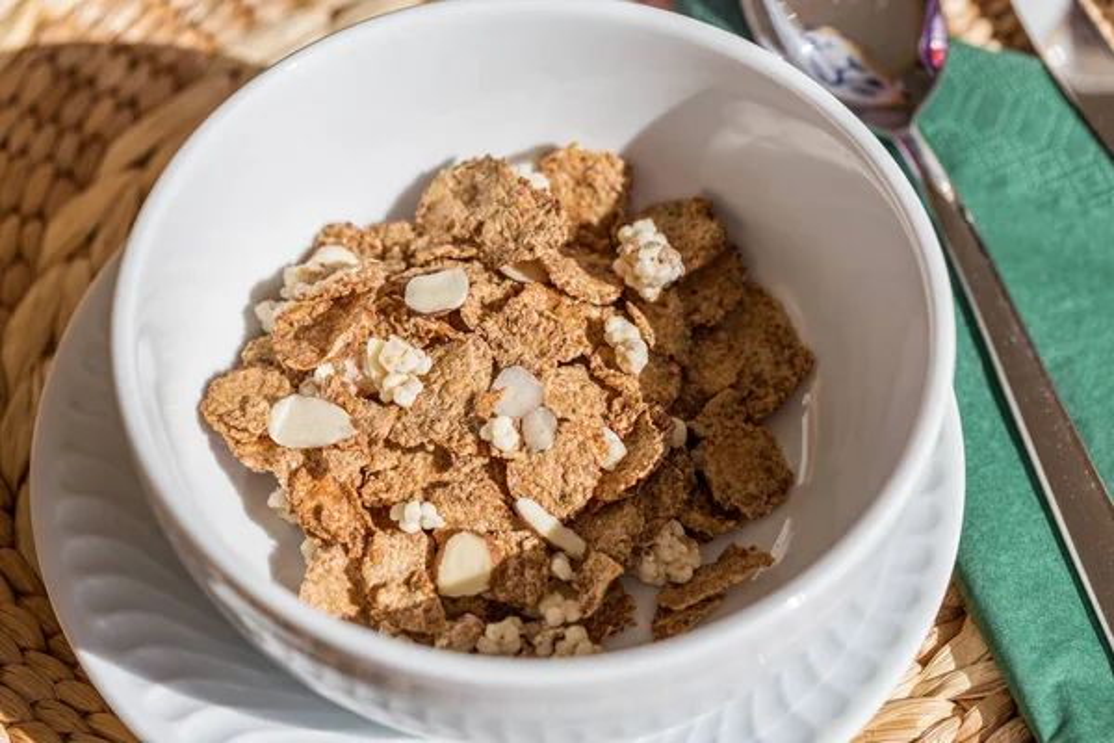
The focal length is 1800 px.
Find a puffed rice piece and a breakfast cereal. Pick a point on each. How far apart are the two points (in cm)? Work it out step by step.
Puffed rice piece: at (647, 259), depth ≈ 31.6 cm
Breakfast cereal: at (518, 407), depth ≈ 30.6 cm
Difference in the image plane ≈ 3.4 cm
Depth difference = 31.6 - 30.6 = 1.0 cm
Total distance = sqrt(difference in the image plane^2 + depth difference^2) = sqrt(3.4^2 + 1.0^2) = 3.5 cm
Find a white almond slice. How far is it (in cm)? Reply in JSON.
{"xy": [309, 422], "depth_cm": 30.2}
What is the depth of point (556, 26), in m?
0.320
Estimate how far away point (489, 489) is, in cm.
30.3
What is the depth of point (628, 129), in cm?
33.8
